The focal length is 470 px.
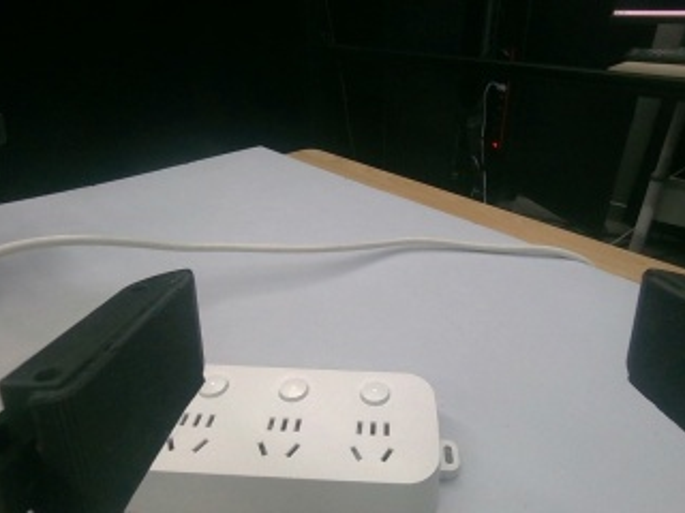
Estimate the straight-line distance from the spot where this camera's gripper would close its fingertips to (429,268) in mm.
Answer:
302

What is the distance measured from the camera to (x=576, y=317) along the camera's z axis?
0.340 m

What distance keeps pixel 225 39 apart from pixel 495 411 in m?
1.017

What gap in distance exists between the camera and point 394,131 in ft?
5.660

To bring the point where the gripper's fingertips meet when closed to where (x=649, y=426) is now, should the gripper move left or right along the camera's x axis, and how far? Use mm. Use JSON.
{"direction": "right", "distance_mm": 158}

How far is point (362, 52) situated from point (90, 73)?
65.0 centimetres

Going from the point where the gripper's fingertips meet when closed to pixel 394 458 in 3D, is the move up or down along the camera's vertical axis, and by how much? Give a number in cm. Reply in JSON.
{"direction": "down", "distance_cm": 8.3}

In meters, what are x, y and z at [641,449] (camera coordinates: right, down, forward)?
(0.158, 0.102, 0.237)

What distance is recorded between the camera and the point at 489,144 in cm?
205.6

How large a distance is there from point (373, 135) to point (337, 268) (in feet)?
4.570

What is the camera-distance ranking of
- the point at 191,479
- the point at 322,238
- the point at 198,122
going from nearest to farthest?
1. the point at 191,479
2. the point at 322,238
3. the point at 198,122

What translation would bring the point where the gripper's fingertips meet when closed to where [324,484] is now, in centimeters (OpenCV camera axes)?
(-2.1, 9.0, 8.6)

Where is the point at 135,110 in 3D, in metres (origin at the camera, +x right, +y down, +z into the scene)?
(-0.395, -0.281, 0.906)

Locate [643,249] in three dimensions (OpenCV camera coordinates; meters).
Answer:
(1.065, -0.027, 1.592)

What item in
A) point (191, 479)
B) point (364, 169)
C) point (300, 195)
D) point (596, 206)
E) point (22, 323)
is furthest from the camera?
point (596, 206)

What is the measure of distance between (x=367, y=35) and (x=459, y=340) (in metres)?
1.396

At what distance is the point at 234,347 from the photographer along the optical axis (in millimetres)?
319

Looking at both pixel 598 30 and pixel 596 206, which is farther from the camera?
pixel 596 206

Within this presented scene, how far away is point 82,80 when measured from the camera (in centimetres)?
82.2

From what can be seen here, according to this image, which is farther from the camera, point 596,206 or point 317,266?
point 596,206

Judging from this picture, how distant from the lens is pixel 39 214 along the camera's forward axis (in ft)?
1.719

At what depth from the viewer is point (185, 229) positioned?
1.592 feet

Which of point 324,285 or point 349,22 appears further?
point 349,22

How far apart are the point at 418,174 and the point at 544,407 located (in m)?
1.619

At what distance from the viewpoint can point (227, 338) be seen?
328 millimetres

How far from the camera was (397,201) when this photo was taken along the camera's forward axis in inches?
21.51

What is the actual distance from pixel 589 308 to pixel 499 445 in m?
0.162
